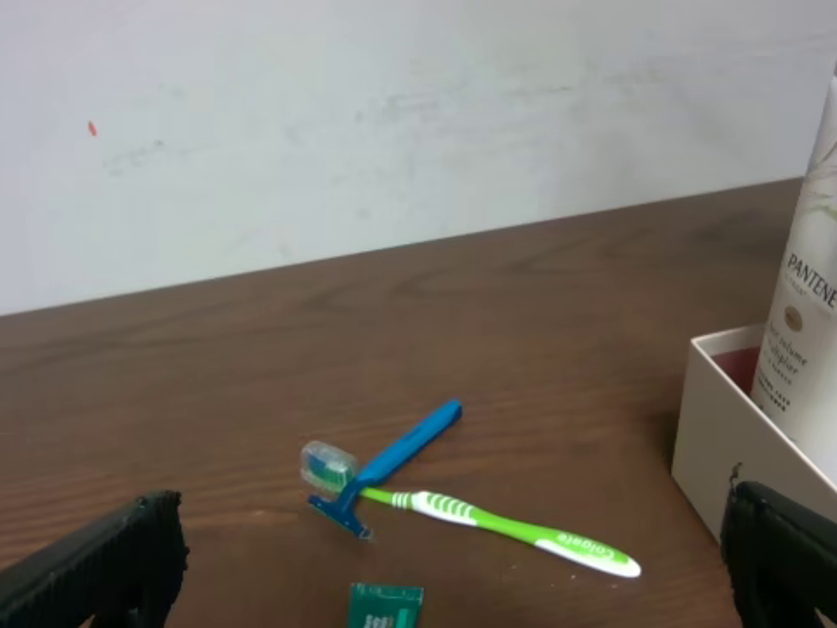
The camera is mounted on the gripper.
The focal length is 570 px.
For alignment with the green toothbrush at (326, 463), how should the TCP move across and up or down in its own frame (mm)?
65 mm left and 143 mm down

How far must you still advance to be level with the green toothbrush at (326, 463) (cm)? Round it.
18 cm

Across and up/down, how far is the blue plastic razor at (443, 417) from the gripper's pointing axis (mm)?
1 mm right and 146 mm down

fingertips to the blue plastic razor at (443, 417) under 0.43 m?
yes

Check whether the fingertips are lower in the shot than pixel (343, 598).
no

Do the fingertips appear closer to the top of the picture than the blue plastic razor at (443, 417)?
no

